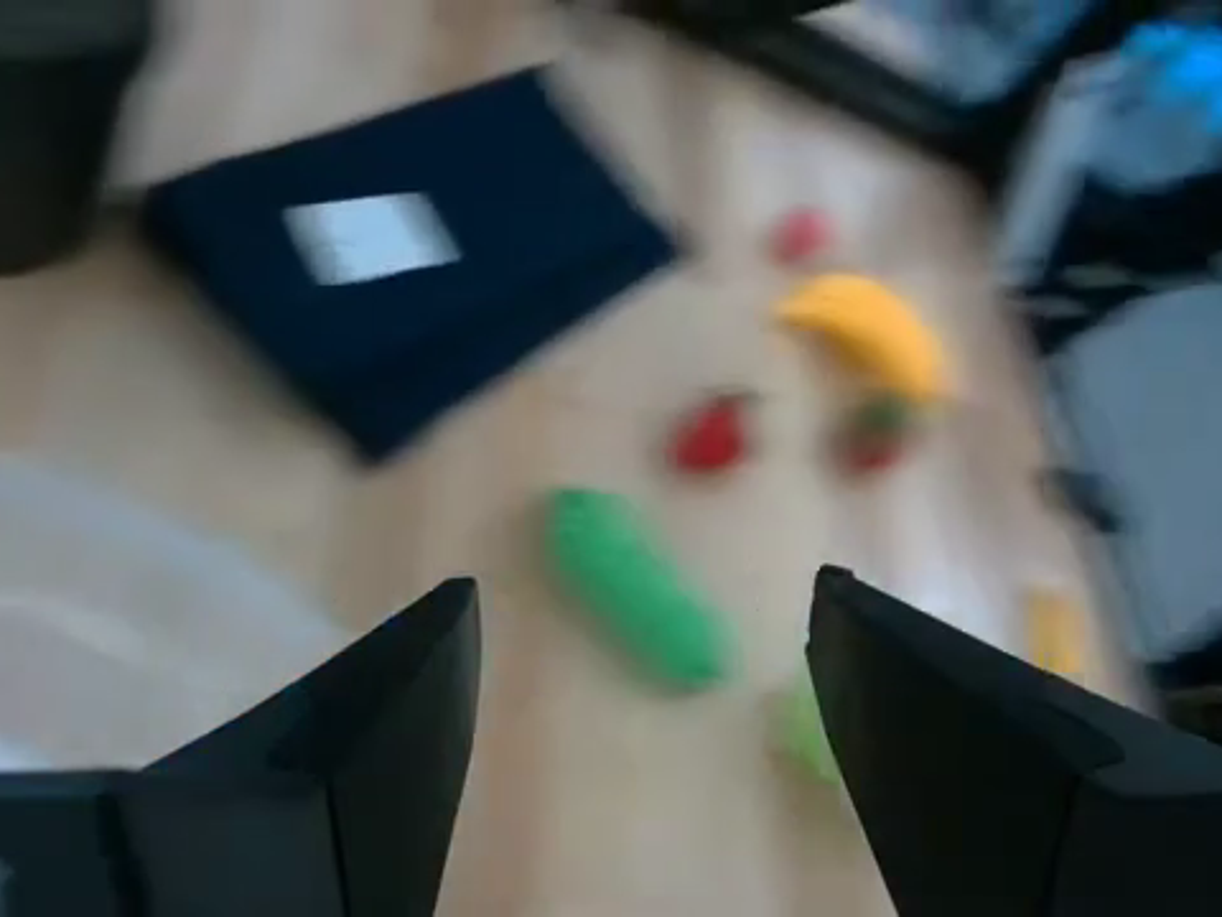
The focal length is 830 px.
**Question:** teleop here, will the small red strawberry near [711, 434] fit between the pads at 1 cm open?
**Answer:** nope

